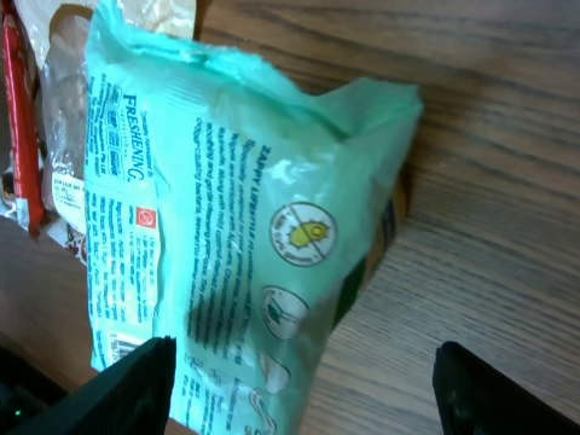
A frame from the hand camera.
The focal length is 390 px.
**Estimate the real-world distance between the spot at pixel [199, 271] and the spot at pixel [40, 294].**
0.349 meters

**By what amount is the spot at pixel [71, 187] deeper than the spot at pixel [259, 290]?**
0.152 meters

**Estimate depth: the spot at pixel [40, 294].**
0.365 meters

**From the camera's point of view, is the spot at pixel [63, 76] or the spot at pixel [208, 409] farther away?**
The spot at pixel [63, 76]

